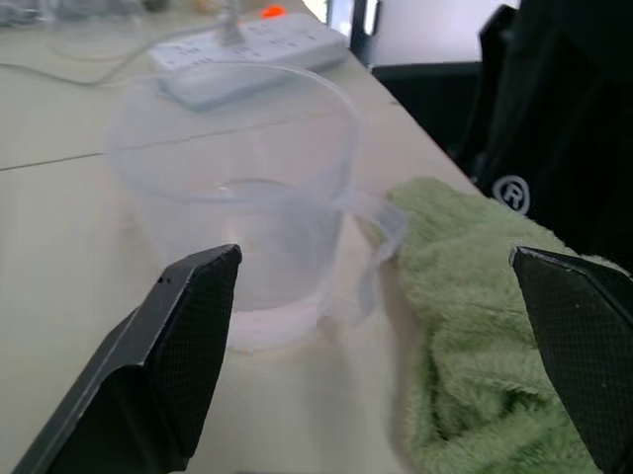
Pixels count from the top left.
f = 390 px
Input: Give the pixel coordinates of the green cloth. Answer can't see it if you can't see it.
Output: (475, 326)
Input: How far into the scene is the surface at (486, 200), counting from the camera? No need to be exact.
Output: 238 millimeters.
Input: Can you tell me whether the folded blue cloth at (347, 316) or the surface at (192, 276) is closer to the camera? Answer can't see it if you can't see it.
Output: can't see it
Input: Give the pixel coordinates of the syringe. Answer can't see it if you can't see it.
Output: can't see it
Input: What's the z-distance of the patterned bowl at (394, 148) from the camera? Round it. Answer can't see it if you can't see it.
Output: can't see it
